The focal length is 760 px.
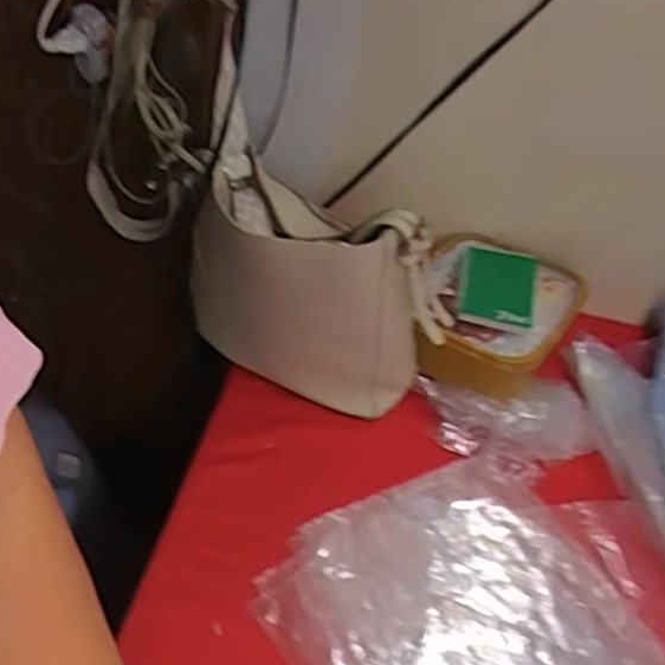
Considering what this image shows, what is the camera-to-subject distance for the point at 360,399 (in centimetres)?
75.6

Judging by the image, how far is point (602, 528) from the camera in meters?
0.722

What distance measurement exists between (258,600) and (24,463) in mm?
287

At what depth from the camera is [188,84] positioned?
737mm

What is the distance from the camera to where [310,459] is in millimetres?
732

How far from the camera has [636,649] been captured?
64.9cm

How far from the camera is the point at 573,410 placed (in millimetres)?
817

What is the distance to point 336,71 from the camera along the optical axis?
1049mm

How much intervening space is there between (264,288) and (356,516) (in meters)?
0.222

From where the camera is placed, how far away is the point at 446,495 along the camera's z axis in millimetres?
724

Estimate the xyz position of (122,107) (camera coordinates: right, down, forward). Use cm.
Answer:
(-19.5, -20.8, 68.8)

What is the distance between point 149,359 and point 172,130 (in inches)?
11.94

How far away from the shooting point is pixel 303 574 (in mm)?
639

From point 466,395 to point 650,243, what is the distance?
47.1 cm

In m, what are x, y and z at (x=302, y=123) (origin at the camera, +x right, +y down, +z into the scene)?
(-0.050, -0.335, 1.214)

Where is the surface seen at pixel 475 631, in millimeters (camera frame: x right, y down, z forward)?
(114, 242, 634)

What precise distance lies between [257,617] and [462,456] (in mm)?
259

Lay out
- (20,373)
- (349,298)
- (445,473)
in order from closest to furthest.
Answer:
1. (20,373)
2. (349,298)
3. (445,473)

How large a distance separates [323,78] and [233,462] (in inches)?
24.49

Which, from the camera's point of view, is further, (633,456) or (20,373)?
(633,456)

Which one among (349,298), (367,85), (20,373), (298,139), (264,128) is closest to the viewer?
(20,373)

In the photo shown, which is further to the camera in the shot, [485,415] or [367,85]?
[367,85]

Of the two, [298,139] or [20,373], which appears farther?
[298,139]
